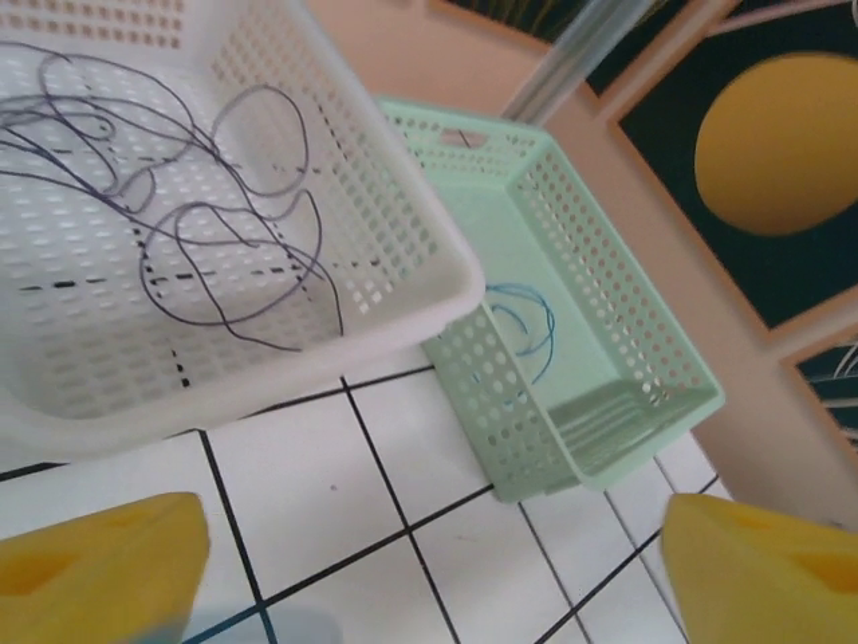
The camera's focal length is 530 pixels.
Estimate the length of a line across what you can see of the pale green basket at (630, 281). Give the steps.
Real size ≈ 33.4 cm
Opposite edges: (382, 101), (628, 471)
Apparent size = √((628 - 382)² + (471 - 101)²) = 444 px
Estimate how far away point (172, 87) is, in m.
0.406
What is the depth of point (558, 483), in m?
0.339
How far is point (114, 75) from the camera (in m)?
0.381
